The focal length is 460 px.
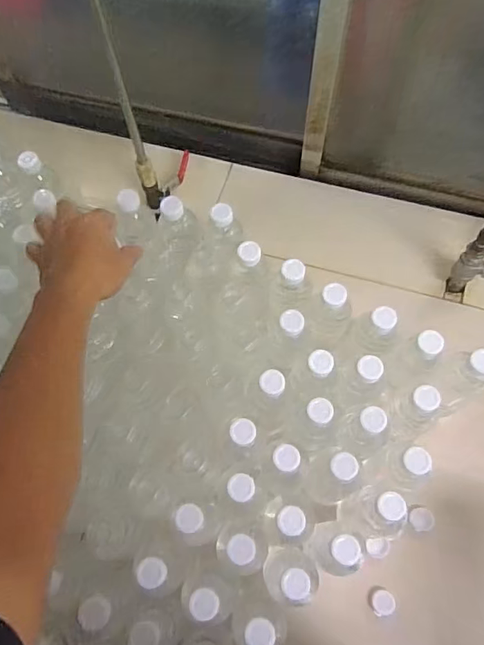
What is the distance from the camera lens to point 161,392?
0.517m

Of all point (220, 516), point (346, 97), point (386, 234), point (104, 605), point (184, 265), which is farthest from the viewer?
point (386, 234)

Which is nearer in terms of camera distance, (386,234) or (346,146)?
(346,146)

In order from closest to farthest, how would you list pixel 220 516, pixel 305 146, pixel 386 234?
pixel 220 516 < pixel 305 146 < pixel 386 234

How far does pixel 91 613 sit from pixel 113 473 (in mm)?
133

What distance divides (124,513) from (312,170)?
0.608m

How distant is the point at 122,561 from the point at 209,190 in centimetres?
60.6

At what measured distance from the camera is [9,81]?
0.885 metres

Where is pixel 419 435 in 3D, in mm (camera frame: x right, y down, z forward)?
(216, 139, 560)

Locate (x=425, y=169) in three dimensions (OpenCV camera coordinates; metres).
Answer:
(0.302, -0.247, 0.808)

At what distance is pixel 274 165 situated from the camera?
0.842m

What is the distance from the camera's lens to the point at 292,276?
549mm

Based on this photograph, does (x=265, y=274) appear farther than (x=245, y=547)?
Yes

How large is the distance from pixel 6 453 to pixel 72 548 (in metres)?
0.171

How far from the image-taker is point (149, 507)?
0.483 metres

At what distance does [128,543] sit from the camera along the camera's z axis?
0.460 metres

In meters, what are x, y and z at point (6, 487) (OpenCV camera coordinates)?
(-0.163, 0.115, 0.305)

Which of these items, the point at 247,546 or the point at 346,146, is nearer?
the point at 247,546

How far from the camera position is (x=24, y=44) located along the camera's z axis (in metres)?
0.866

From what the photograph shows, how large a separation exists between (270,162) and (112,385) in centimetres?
51.6

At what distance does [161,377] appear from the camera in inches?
20.42

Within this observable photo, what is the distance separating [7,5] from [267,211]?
220.1 cm

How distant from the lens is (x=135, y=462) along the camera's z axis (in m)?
0.490
